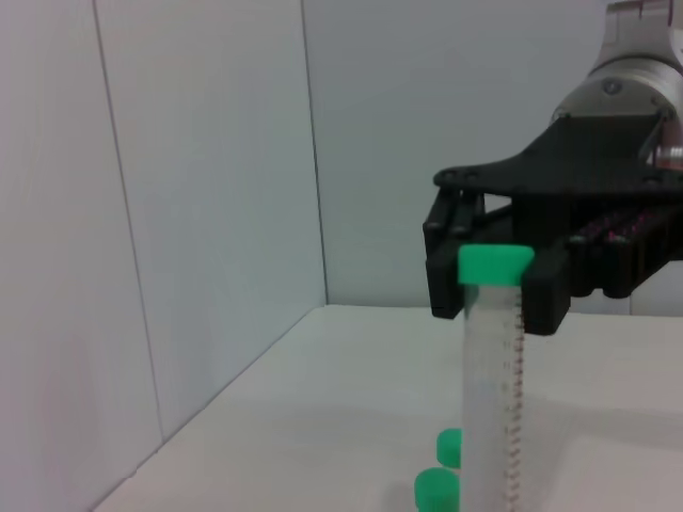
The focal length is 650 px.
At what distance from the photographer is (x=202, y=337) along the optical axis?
2.046ft

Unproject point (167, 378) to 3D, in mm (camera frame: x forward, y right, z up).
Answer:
(572, -146, -105)

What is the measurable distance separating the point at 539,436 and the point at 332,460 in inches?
6.75

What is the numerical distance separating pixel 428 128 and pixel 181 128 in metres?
0.349

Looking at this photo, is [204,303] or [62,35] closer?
[62,35]

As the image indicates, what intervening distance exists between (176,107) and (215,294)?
185 mm

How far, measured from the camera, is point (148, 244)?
1.781 ft

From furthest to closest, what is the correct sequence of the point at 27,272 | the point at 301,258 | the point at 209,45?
the point at 301,258, the point at 209,45, the point at 27,272

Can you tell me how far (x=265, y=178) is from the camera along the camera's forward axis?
0.739 meters

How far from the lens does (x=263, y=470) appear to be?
51.6 cm

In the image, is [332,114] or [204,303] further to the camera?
[332,114]

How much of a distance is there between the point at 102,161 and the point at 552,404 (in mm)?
434

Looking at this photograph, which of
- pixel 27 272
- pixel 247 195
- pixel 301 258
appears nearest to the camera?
pixel 27 272

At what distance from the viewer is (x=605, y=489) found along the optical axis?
46.6 centimetres

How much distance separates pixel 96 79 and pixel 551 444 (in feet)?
1.475

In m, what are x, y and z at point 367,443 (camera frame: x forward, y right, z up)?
(0.546, 0.028, -0.154)

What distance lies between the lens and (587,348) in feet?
2.310

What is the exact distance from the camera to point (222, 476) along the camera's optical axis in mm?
513

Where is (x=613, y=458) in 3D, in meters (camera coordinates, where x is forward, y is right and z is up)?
(0.503, 0.213, -0.153)

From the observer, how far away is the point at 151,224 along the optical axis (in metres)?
0.545

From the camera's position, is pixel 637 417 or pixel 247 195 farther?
pixel 247 195

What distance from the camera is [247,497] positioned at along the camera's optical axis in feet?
1.589

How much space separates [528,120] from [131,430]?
55.7 cm
